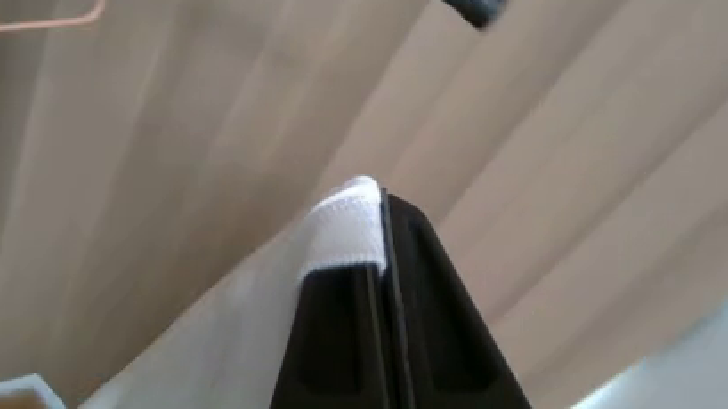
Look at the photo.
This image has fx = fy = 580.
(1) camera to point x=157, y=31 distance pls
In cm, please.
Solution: 73.3 cm
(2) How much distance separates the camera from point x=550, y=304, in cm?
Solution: 92.3 cm
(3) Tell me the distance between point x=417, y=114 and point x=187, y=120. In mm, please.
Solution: 313 mm
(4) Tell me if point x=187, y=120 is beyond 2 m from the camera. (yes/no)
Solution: no
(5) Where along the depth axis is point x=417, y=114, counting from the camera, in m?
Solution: 0.773 m
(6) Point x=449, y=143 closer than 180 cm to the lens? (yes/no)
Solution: yes
